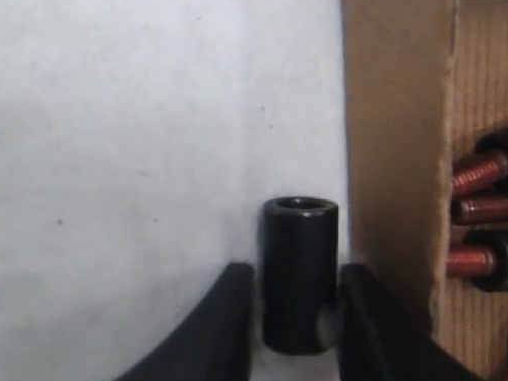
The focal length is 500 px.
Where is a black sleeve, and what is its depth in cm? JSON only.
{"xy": [298, 256], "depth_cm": 10.5}
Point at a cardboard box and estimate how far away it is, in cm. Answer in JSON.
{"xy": [394, 143], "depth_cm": 10.5}
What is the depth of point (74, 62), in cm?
9.6
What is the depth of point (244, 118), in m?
0.112
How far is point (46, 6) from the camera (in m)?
0.093
